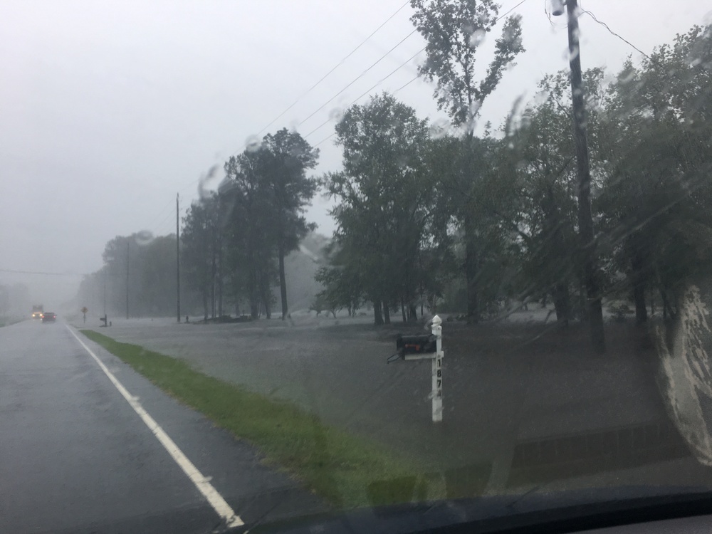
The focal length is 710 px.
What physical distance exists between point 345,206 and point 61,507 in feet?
85.2

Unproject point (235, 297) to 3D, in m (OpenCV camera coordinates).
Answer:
(-11.25, 2.82, 66.12)

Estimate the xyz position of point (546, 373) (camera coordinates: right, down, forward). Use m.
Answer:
(3.68, 2.05, 13.69)

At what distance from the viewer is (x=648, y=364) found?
1365 cm

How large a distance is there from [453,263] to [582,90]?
12312mm

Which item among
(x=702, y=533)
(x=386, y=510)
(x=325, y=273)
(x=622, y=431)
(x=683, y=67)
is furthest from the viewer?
(x=325, y=273)

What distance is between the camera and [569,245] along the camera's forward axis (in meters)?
17.7

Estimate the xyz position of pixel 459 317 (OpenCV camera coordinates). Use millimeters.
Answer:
(4100, 1987, 28062)

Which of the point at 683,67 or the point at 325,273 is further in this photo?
the point at 325,273

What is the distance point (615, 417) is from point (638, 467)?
2.36 metres

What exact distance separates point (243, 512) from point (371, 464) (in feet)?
6.25

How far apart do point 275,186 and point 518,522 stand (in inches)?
1761

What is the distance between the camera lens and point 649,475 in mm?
6746

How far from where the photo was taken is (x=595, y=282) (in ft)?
55.8

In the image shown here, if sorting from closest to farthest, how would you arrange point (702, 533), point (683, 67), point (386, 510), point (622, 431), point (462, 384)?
1. point (702, 533)
2. point (386, 510)
3. point (622, 431)
4. point (462, 384)
5. point (683, 67)

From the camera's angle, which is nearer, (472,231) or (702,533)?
(702,533)

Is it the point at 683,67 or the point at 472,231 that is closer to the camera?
the point at 683,67

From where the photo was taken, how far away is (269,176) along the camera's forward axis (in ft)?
157

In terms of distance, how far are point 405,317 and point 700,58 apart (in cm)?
1815

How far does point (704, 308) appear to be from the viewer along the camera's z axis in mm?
15742

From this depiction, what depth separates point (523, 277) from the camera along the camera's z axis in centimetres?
1895

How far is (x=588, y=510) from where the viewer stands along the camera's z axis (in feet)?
14.5

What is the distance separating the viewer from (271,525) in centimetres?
467
